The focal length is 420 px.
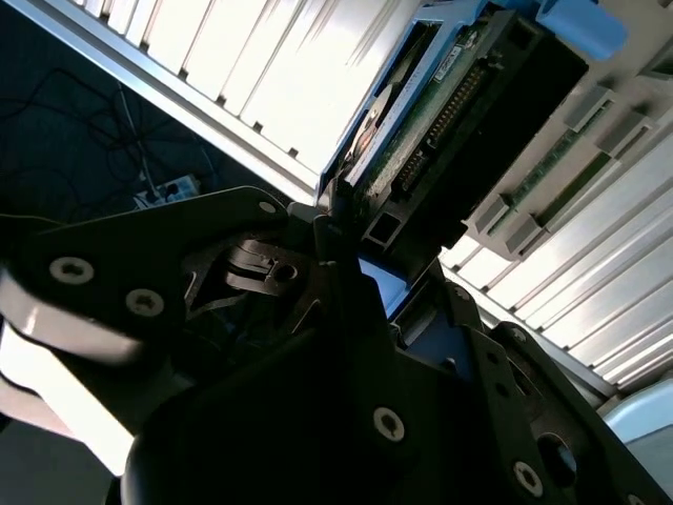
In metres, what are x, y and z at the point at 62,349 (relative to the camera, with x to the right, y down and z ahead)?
(-0.044, 0.016, 0.066)

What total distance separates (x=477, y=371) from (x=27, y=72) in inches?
63.37

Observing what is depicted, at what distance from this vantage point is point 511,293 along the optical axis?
0.432m

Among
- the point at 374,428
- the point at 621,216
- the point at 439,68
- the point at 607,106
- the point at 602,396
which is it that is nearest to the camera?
the point at 374,428

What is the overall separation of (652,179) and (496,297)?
17.2 centimetres

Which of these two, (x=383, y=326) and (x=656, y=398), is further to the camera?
(x=656, y=398)

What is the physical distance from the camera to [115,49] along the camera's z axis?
1.216 feet

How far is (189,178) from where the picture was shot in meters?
1.340

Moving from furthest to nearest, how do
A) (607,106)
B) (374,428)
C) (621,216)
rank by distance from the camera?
(621,216) → (607,106) → (374,428)

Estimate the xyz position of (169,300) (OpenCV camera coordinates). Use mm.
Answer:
(-29, 9, 73)

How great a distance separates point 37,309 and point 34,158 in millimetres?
1656

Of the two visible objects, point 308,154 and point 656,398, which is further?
point 656,398

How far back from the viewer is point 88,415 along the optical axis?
6.5 centimetres

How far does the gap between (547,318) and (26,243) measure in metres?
0.469

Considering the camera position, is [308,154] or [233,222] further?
[308,154]

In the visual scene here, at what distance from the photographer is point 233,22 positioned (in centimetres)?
34.6

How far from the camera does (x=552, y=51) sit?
102mm

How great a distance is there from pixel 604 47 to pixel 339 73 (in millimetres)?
279

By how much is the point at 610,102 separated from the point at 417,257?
279 millimetres

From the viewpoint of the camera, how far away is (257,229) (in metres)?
0.106

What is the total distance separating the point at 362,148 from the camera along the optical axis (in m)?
0.177

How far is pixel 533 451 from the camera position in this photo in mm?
74

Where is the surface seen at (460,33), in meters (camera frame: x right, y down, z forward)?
(0.039, -0.068, 0.129)
